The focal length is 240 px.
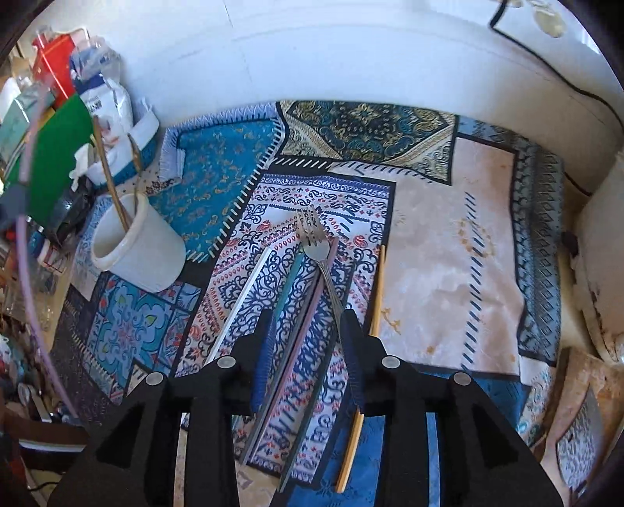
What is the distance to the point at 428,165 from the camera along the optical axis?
0.272m

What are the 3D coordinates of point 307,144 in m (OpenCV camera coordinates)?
(0.004, -0.166, 0.325)

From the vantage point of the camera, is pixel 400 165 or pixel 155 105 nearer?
pixel 400 165

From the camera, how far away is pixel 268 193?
11.52 inches

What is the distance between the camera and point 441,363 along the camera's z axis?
0.174 metres

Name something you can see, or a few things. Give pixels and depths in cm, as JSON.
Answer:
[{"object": "patterned mat", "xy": [449, 254], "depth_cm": 21.5}, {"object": "wooden chopstick", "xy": [379, 292], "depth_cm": 21.0}, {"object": "cup", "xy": [137, 250], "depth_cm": 19.1}, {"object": "teal chopstick", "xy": [291, 281], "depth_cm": 23.4}, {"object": "white chopstick", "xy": [242, 299], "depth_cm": 23.0}, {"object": "silver fork", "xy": [316, 242], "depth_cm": 24.7}]

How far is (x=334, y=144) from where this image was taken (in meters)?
0.314

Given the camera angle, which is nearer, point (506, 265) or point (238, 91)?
point (506, 265)

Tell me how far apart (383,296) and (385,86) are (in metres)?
0.250

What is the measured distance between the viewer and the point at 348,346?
3.68 inches

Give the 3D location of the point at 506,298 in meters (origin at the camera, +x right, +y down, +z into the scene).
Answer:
(0.205, 0.042, 0.179)

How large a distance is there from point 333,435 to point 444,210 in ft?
0.836

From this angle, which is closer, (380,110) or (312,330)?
(312,330)

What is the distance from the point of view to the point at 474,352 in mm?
169

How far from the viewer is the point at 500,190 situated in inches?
9.04

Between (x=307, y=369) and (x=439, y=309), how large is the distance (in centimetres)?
13.2

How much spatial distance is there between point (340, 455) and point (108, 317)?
33.9cm

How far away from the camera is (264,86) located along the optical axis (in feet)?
0.932
